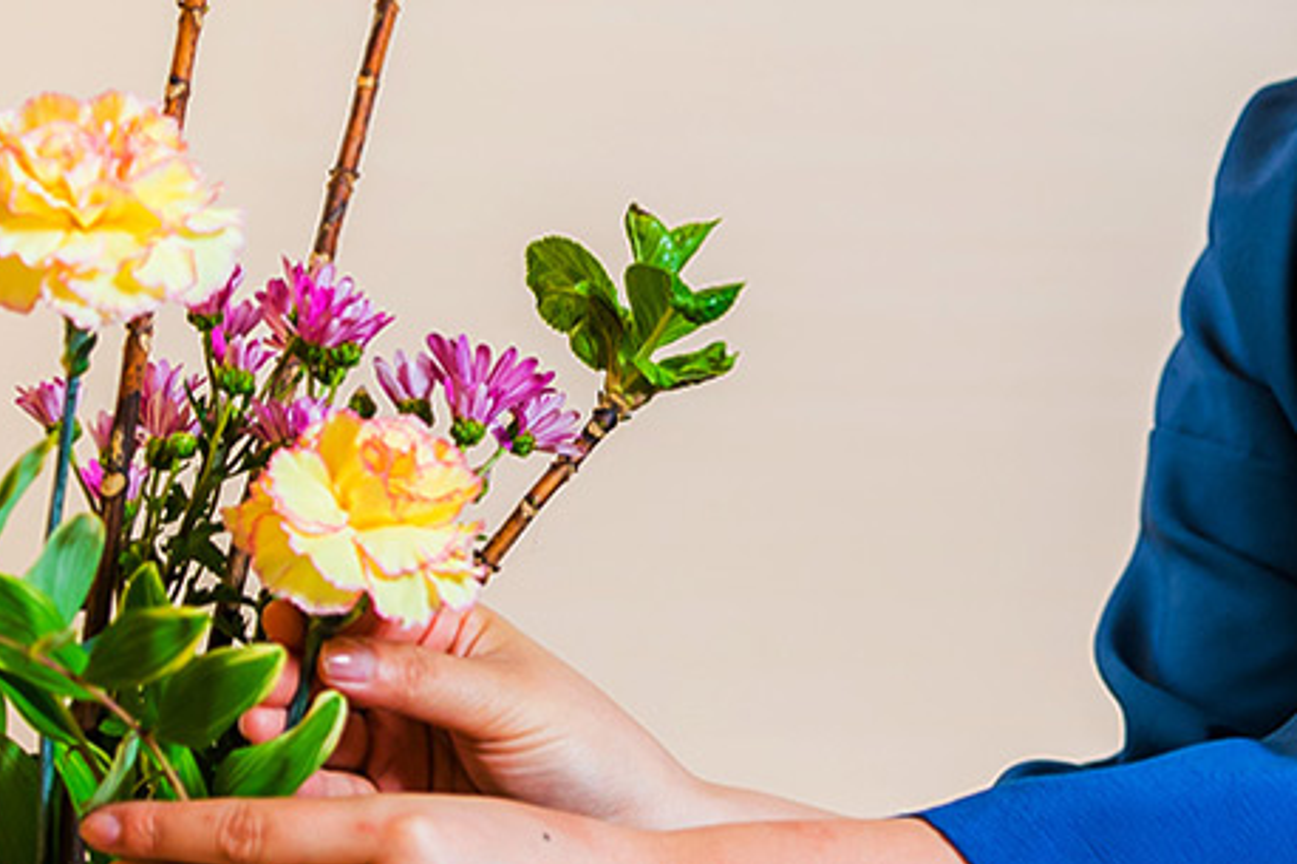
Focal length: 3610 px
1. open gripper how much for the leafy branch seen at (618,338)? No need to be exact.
About 67 mm.
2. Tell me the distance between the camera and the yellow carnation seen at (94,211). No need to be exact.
Somewhere near 973 mm.
